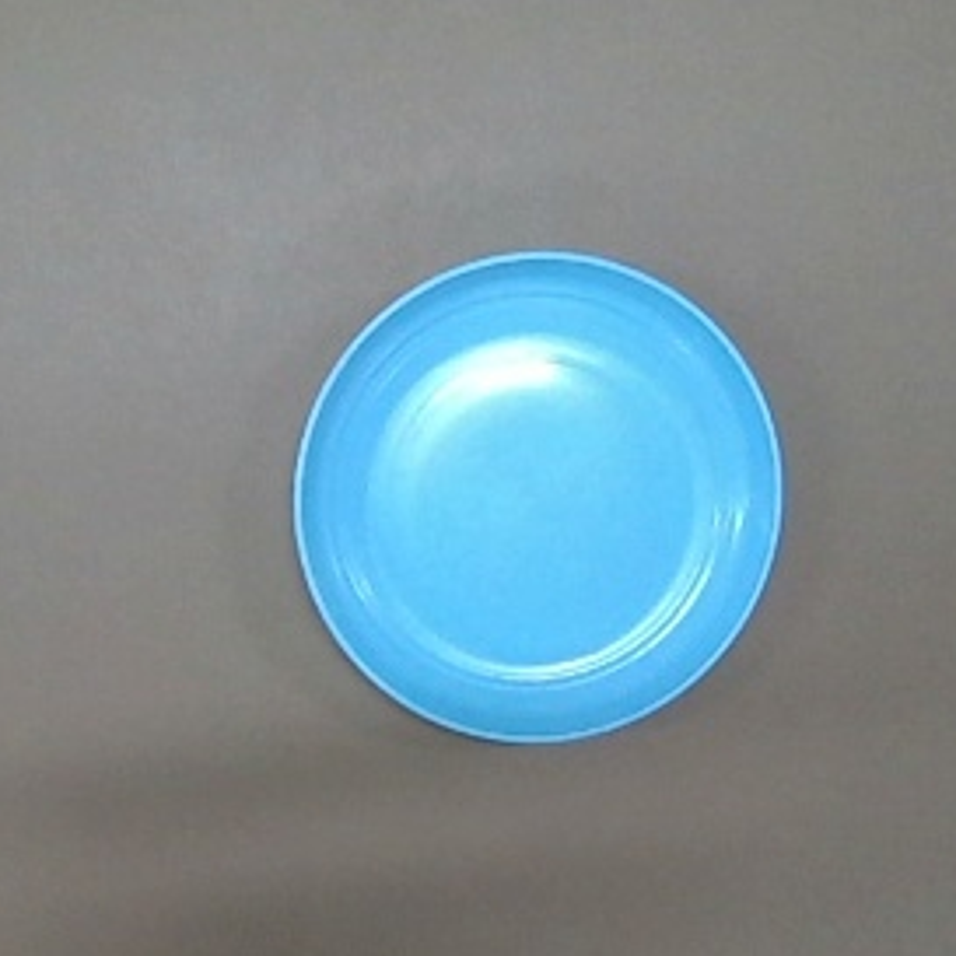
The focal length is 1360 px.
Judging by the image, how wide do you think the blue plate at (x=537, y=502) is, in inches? Somewhere near 7.8 inches.
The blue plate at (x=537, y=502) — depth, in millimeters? Roughly 564 millimeters from the viewpoint.
